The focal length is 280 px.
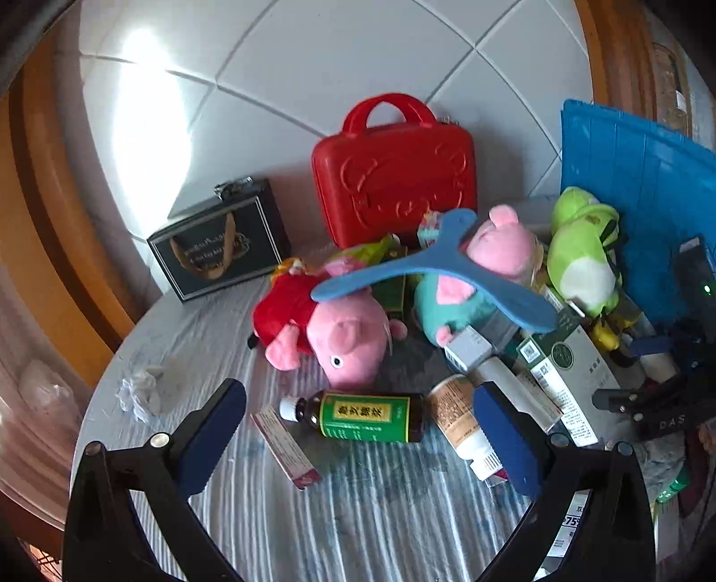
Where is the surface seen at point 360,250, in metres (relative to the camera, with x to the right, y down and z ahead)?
(0.005, -0.074, 0.383)

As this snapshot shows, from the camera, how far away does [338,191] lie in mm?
422

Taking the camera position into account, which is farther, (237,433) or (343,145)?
(343,145)

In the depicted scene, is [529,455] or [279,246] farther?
[279,246]

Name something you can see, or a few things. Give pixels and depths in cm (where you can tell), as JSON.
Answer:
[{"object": "striped cloth", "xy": [358, 515], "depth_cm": 20.2}, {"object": "dark box", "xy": [219, 241], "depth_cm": 48.7}, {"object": "beige tube", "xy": [461, 421], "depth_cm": 21.5}, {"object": "blue hanger", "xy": [429, 268]}, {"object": "thin red box", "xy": [287, 447], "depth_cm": 25.2}, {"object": "red case", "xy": [394, 178], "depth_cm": 42.1}]

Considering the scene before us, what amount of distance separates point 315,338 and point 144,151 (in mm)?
600

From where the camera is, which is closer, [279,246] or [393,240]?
[393,240]

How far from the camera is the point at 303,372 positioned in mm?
350

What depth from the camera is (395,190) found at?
43.3 cm

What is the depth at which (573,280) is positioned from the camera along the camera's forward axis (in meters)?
0.244

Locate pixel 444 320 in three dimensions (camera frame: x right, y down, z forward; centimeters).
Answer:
(9.4, 1.9, 28.6)

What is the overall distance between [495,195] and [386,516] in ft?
2.486

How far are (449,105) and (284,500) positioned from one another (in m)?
0.769

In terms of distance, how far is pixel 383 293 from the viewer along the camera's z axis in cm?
35.8

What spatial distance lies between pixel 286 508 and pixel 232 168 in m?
0.614

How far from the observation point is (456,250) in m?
0.301

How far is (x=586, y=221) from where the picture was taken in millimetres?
221

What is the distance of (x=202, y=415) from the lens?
0.079 meters
